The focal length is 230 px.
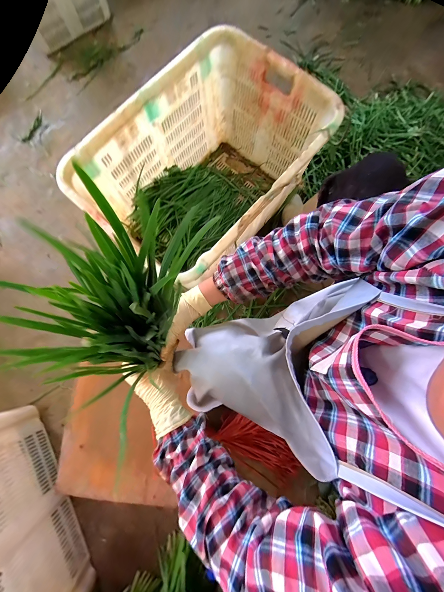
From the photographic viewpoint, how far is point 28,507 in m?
0.589

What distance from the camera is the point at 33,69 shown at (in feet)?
3.152

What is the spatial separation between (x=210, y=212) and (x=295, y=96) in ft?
1.337

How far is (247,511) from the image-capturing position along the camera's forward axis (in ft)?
0.892

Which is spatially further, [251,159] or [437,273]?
[251,159]

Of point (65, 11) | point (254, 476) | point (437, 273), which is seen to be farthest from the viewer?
point (65, 11)

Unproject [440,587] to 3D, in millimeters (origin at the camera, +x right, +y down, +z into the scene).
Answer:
(128, 171, 133)

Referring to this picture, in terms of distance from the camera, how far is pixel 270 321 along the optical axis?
2.203 ft

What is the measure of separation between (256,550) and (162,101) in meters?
0.921

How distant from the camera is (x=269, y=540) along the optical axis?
218mm

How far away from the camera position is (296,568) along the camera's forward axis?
19.8 cm

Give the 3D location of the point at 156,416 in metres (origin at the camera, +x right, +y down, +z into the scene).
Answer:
(-0.109, 0.200, 0.374)

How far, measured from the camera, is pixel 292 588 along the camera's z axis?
19.1 centimetres

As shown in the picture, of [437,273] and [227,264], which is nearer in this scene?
[437,273]

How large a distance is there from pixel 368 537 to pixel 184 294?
0.357 metres

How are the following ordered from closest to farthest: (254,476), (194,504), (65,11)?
(194,504), (254,476), (65,11)

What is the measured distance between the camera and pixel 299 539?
0.205m

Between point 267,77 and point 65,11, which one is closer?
point 267,77

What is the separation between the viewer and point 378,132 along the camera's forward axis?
0.786m

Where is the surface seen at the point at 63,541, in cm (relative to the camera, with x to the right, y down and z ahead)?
(-45.3, 70.3, 64.6)

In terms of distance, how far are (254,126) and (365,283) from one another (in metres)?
0.767

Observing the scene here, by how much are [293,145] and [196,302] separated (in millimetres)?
687

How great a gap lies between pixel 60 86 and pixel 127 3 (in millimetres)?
489
